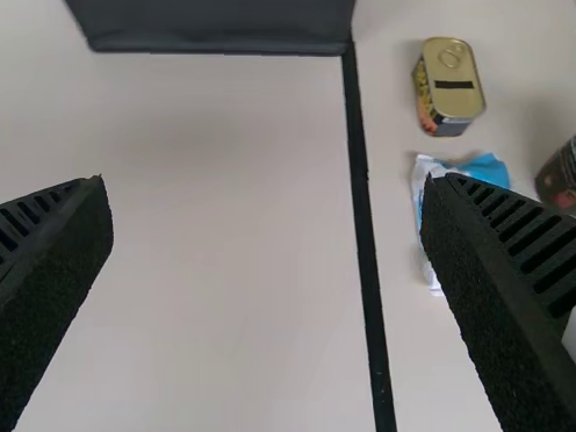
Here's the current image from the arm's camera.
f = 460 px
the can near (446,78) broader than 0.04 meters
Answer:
Yes
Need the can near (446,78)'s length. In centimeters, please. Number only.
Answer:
10.6
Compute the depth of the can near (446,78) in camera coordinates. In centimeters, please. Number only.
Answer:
47.0
